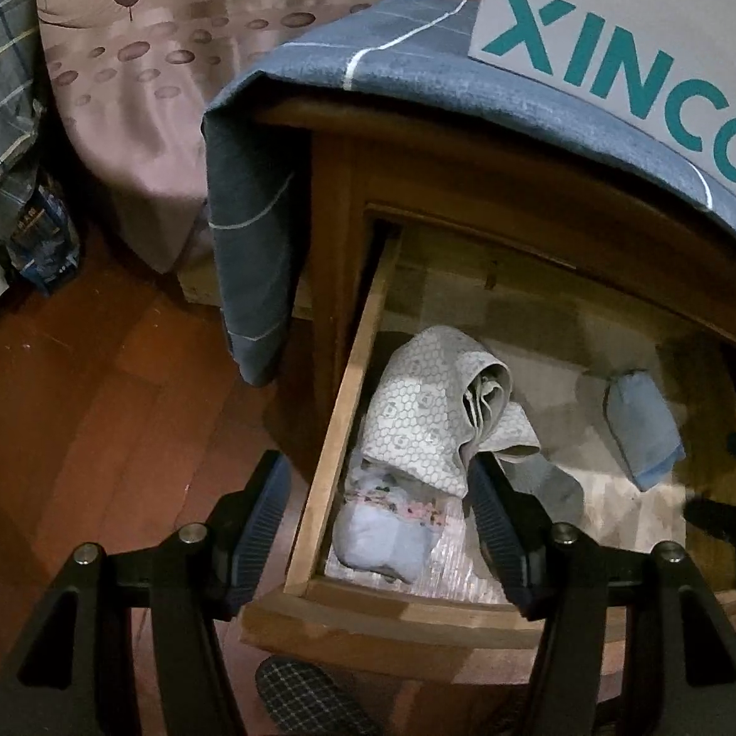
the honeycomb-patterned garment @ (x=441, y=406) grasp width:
96 mm
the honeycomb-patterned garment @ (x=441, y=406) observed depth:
205 mm
